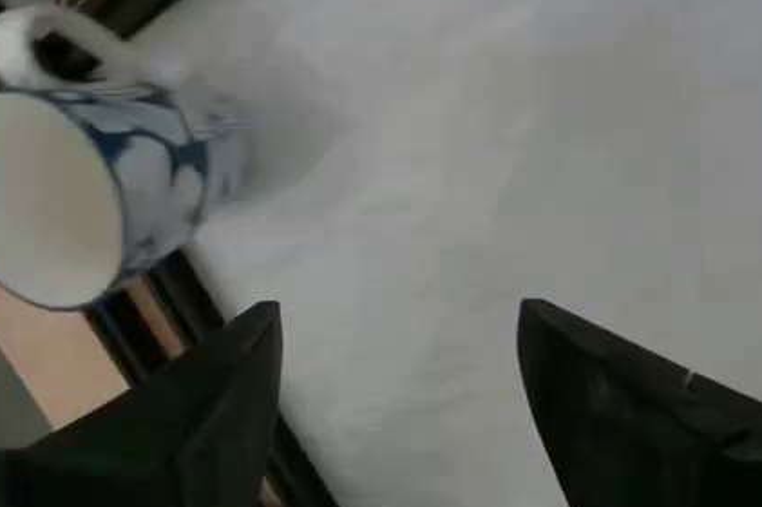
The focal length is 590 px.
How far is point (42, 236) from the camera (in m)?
0.207
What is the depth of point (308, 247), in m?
0.301
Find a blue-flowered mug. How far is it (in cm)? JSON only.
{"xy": [93, 167], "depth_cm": 19.0}
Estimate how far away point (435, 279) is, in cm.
28.4
